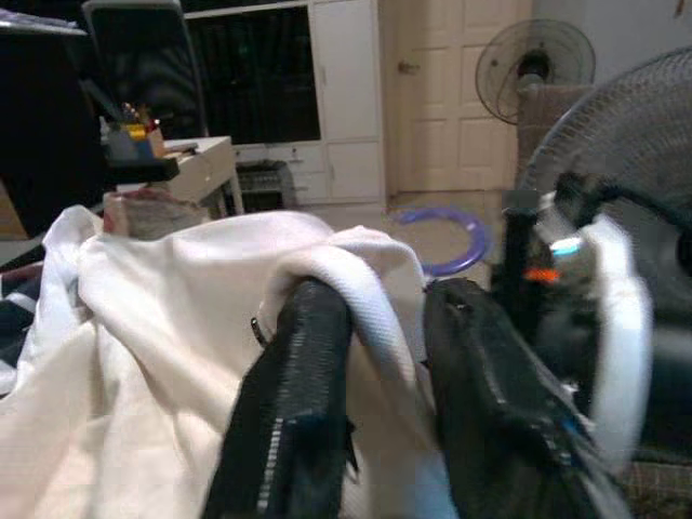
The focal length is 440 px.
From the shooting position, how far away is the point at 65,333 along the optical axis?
238 mm

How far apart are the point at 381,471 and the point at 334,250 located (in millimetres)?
48

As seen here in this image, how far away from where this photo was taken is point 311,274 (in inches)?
3.58

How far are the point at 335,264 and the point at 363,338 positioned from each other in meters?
0.016

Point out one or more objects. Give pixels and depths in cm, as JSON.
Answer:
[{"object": "white shirt", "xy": [346, 265], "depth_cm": 8.9}]

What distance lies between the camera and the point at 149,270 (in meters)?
0.269

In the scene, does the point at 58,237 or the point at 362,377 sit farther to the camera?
the point at 58,237

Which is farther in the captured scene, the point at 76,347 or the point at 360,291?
the point at 76,347

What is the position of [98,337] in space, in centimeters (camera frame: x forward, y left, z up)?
(22.9, 13.1, -4.1)

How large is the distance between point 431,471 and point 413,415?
0.013 metres

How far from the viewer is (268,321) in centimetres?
10.0

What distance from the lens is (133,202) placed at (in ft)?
1.025

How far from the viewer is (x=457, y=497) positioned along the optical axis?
2.75 inches

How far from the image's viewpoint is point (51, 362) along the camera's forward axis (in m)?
0.207

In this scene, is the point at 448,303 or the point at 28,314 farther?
the point at 28,314

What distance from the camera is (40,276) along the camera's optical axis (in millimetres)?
280

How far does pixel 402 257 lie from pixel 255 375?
5.4cm

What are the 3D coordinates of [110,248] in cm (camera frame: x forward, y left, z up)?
(29.5, 16.0, 0.7)
